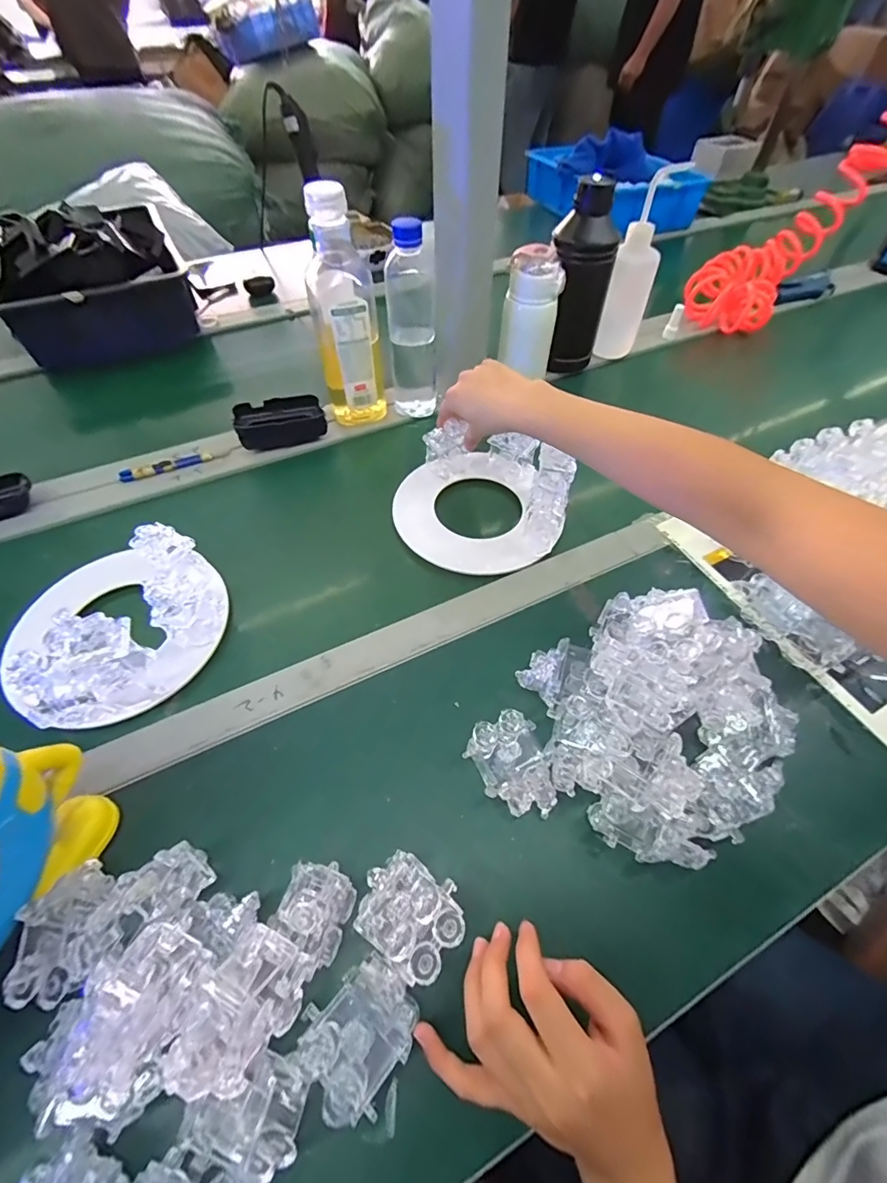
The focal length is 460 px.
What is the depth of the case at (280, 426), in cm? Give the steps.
Endpoints: (234, 429), (325, 414)
Physical size ≈ 11.9 cm
Size in the image = √((325 - 234)² + (429 - 414)²) = 92 px
Distance from the camera = focal length × physical size / size in the image = 460 × 11.9 / 92 = 59.5 cm
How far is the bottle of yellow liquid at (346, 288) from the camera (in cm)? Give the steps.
Endpoints: (324, 180), (358, 425)
Physical size ≈ 29.5 cm
Size in the image = √((358 - 324)² + (425 - 180)²) = 247 px
Distance from the camera = focal length × physical size / size in the image = 460 × 29.5 / 247 = 54.9 cm
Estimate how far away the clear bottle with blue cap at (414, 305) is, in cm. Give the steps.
Endpoints: (405, 217), (416, 419)
Physical size ≈ 25.5 cm
Size in the image = √((416 - 405)² + (419 - 217)²) = 202 px
Distance from the camera = focal length × physical size / size in the image = 460 × 25.5 / 202 = 58.1 cm
